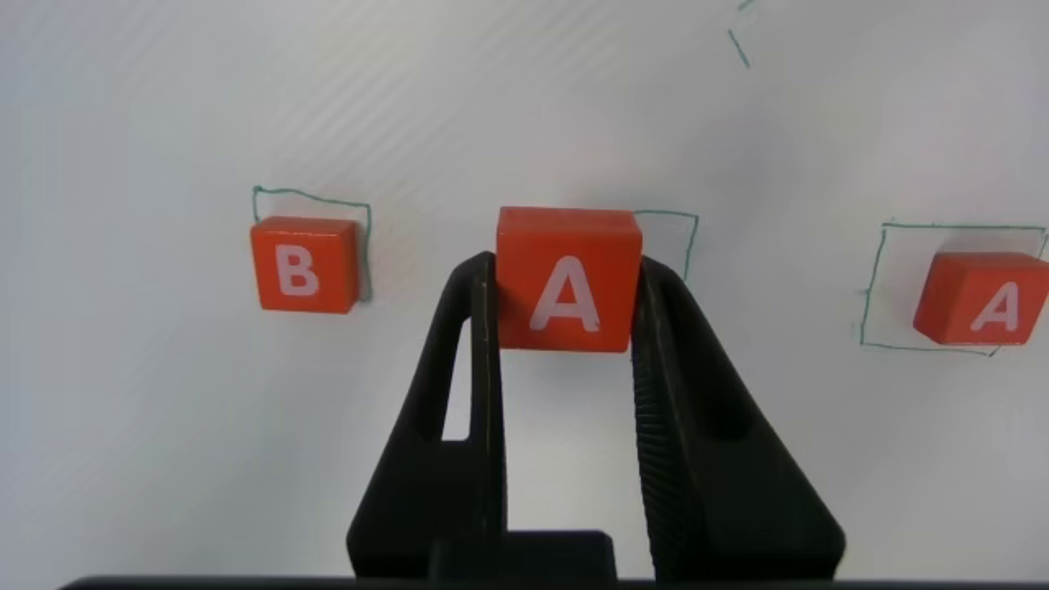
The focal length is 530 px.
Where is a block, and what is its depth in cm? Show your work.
Position in the image: (566, 248)
Endpoints: (497, 277), (636, 282)
Size in pixels = sqrt((636 - 497)^2 + (282 - 277)^2) = 139 px
Actual size: about 2.9 cm
Distance from the camera = focal length * actual size / size in pixels = 530 * 2.9 / 139 = 11.1 cm
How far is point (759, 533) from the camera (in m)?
0.064
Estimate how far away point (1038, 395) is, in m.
0.205
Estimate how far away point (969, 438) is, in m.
0.214
